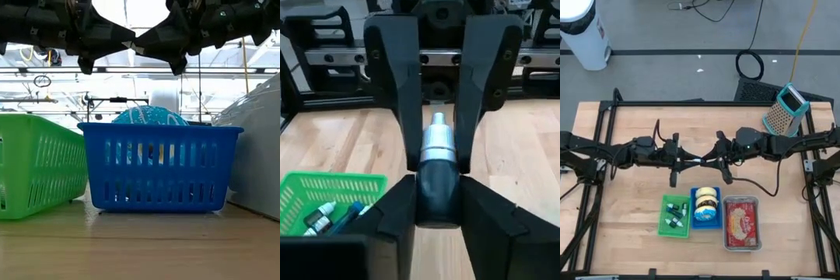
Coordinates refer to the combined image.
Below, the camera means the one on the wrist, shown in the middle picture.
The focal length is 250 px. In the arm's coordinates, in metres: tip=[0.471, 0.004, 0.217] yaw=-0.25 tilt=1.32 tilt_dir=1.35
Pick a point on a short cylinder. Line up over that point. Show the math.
Short cylinder: pixel (438, 152)
Spot straight below the gripper: (436, 184)
Error right in the picture ≈ 0.002 m
Error up in the picture ≈ 0.000 m
Picture right, in the arm's axes = (cos(yaw), sin(yaw)) = (cos(-0.25), sin(-0.25)) = (0.969, -0.247)
Picture up, in the arm's axes = (-sin(yaw), cos(yaw)) = (0.247, 0.969)
Move = error right × picture right + error up × picture up = 0.002 × (0.969, -0.247) + 0.000 × (0.247, 0.969) = (0.002, 0.000) m
New position = tip + move = (0.471, 0.004) + (0.002, 0.000) = (0.473, 0.004) m
Distance to move = √(0.002² + 0.000²) = 0.002 m
Lined up already (within 0.02 m)? 0.002 < 0.02, so yes
